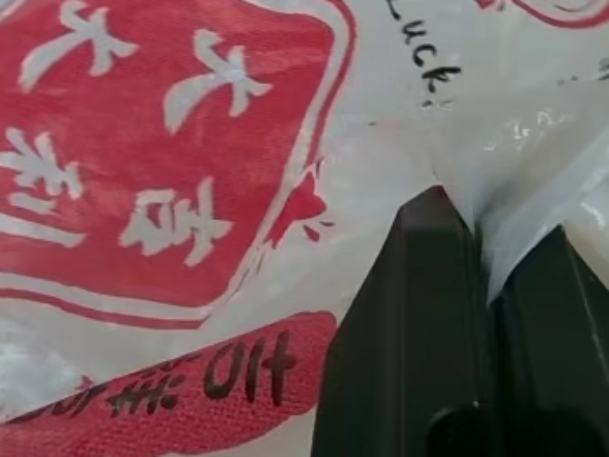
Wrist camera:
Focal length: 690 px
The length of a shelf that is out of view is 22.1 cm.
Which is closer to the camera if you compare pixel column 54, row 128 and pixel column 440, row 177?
Pixel column 440, row 177
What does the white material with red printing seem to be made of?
It seems to be made of thin, shiny plastic.
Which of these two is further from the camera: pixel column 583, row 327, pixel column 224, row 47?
Pixel column 224, row 47
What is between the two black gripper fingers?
A pinched fold of the white plastic is between the two black fingers.
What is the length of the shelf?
The shelf is 22.1 cm long.
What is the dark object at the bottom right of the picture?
It appears to be the black fingers of the gripper.
